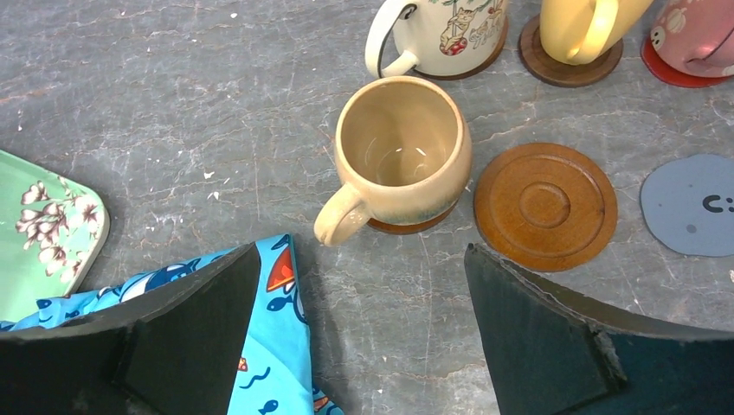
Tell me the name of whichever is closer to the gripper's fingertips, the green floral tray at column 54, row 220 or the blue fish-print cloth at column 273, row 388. blue fish-print cloth
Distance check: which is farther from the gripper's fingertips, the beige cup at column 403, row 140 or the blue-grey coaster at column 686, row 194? blue-grey coaster
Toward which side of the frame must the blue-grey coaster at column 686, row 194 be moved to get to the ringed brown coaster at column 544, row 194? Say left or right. left
